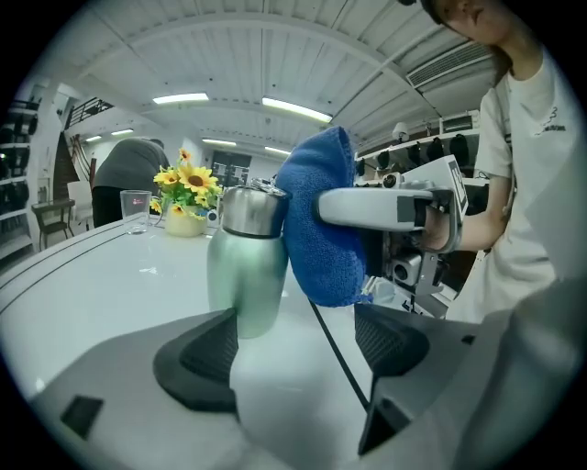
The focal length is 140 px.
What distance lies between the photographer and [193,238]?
0.975ft

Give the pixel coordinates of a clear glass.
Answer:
[136,212]

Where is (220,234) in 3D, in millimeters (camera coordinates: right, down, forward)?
(-53, -2, 91)

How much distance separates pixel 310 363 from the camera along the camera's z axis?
102 millimetres

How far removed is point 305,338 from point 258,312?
0.07m

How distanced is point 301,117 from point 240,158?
3137 millimetres

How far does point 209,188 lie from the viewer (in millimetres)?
269

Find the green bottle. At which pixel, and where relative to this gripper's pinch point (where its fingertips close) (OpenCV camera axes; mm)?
(245, 267), offset (-42, -33, -21)

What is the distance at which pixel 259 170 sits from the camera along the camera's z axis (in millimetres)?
4629

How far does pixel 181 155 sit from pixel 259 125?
4200 mm

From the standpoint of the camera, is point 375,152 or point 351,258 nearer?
point 351,258

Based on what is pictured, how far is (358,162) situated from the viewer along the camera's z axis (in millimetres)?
1846

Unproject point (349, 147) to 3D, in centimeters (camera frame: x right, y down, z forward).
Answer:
(4.9, -8.1, 10.6)

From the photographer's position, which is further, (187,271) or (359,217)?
(187,271)

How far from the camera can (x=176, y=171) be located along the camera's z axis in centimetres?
22.6

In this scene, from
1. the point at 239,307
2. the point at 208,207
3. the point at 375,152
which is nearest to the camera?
the point at 239,307

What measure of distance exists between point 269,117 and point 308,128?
101.0 cm

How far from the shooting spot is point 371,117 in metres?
1.93

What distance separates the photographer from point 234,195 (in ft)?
0.28
